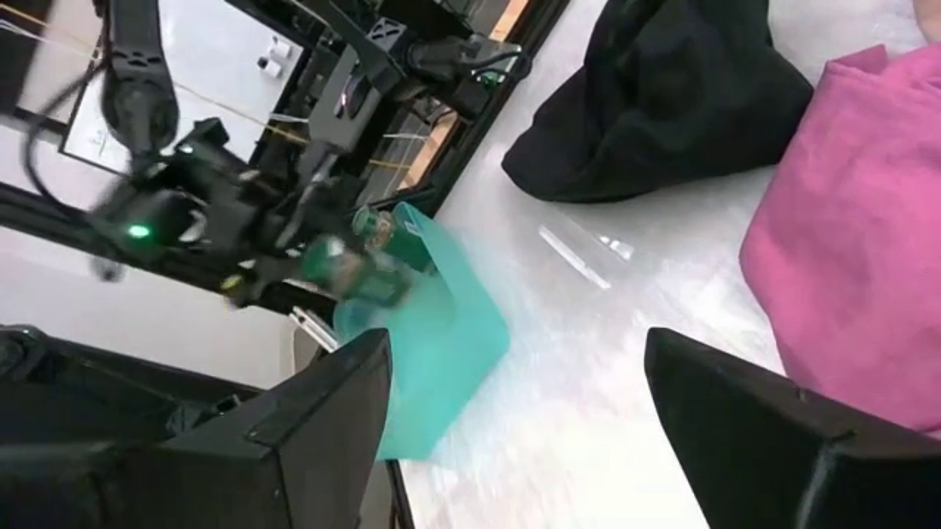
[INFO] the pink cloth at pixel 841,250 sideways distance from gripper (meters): 0.154 right
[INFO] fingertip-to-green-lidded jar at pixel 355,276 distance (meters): 0.381
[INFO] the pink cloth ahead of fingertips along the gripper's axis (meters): 0.109
